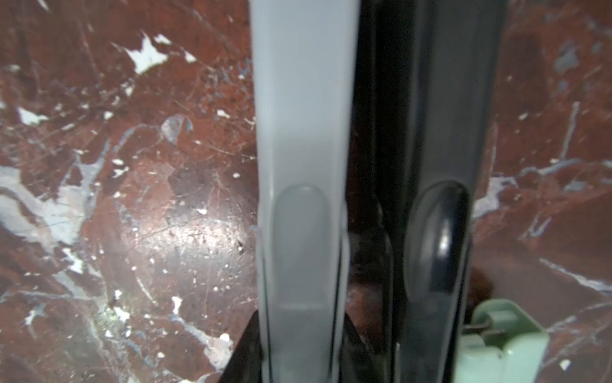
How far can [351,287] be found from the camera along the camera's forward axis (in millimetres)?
111

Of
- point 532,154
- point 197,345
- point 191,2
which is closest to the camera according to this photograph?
point 191,2

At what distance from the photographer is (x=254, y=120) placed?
0.278 feet

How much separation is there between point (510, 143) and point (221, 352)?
160mm

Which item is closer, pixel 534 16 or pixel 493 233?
pixel 534 16

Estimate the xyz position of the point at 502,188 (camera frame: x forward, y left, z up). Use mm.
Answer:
(98, -81, 1)

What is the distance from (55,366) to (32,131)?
0.121 meters

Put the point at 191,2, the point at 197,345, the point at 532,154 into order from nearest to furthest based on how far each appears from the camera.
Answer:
1. the point at 191,2
2. the point at 532,154
3. the point at 197,345

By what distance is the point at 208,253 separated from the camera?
0.102 m

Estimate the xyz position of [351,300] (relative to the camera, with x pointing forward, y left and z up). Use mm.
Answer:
(113, -22, -49)

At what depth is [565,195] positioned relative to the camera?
0.330 ft

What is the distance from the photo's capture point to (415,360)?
0.083 meters

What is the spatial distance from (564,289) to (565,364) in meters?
0.052

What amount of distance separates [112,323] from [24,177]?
0.238 feet

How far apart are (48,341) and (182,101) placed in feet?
0.457

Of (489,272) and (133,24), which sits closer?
(133,24)

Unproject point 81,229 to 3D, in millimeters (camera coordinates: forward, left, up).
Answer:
(96, 97, -15)

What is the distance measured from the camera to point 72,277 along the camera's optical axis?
0.340 ft

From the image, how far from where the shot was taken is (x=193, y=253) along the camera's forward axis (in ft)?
0.335

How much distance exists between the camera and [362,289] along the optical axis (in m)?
0.111

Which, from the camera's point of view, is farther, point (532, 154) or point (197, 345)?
point (197, 345)

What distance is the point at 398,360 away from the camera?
0.277 feet
